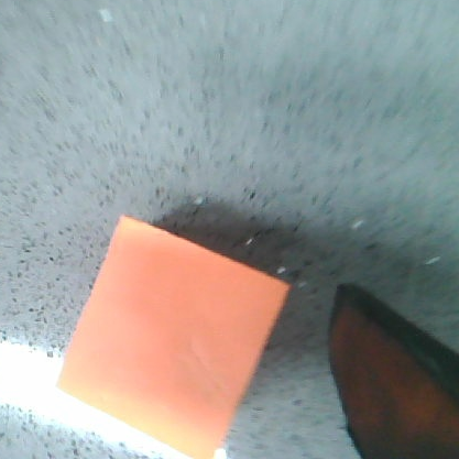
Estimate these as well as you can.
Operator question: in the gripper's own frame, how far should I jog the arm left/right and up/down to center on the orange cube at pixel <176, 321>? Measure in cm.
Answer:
right 0.3 / down 3.2
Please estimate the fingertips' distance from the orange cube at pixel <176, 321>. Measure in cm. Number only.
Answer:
5.8
